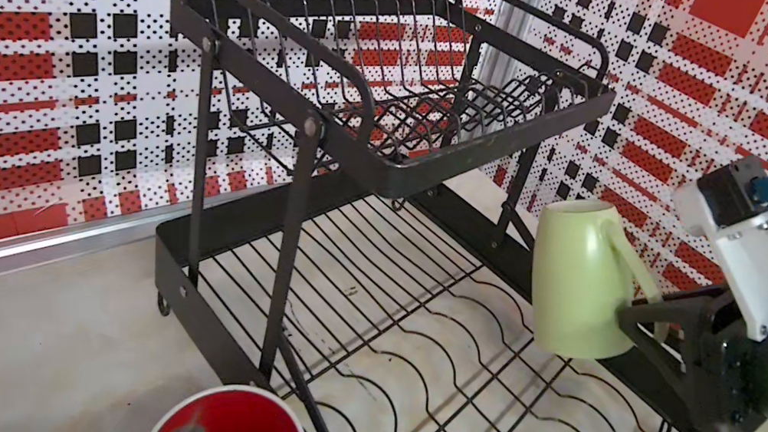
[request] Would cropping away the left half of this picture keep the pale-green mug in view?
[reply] Yes.
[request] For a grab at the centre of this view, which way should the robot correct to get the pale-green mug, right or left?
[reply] Right.
